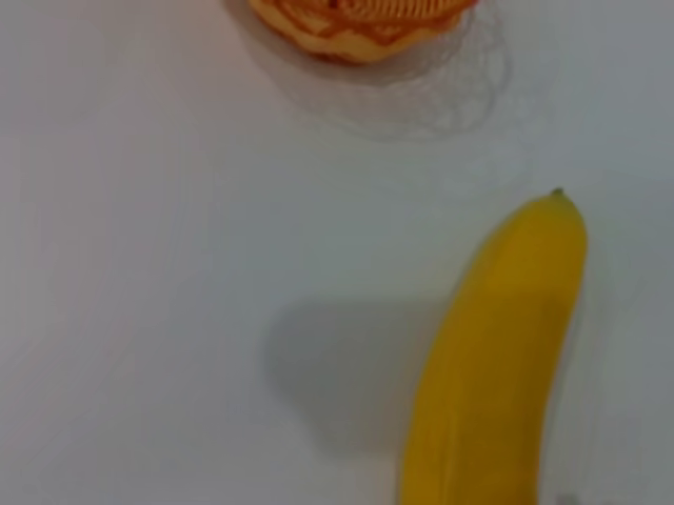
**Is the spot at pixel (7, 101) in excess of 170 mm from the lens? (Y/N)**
Y

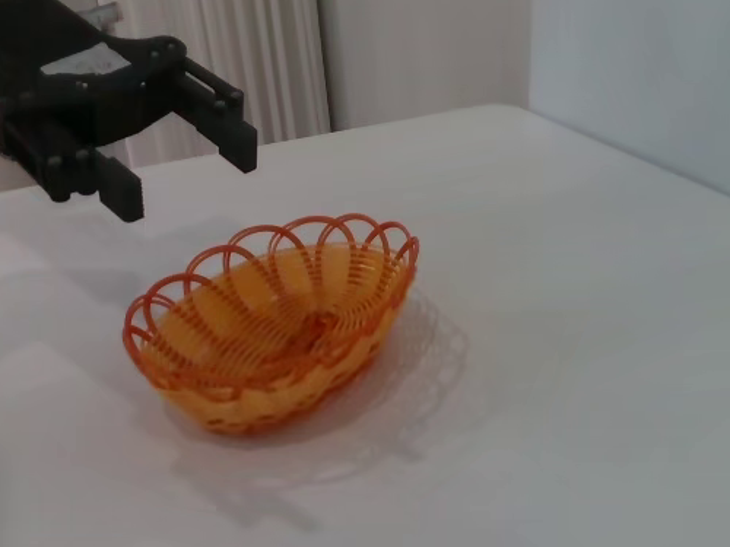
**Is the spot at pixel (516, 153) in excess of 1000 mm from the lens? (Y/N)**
N

